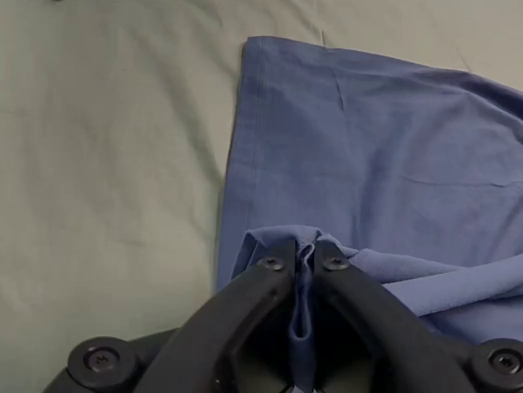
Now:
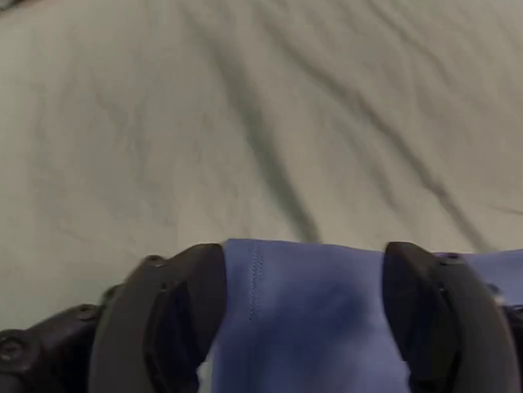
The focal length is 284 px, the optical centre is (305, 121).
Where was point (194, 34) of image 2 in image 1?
[145, 56]
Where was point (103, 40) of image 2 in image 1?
[70, 66]
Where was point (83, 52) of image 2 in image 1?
[54, 78]
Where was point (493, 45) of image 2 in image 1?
[415, 39]
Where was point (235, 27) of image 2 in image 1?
[178, 47]
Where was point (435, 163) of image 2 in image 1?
[342, 148]
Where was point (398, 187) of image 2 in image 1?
[308, 169]
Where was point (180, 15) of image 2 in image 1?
[133, 38]
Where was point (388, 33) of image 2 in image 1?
[311, 40]
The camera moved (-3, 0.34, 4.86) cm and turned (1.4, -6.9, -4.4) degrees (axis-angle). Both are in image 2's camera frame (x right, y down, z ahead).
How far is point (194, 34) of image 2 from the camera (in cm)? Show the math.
In image 1: (145, 56)
Lens distortion: too large to triangulate
Estimated depth ≈ 22.1 cm
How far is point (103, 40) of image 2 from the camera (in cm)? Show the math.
In image 1: (70, 66)
Lens distortion: too large to triangulate
Estimated depth ≈ 20.7 cm
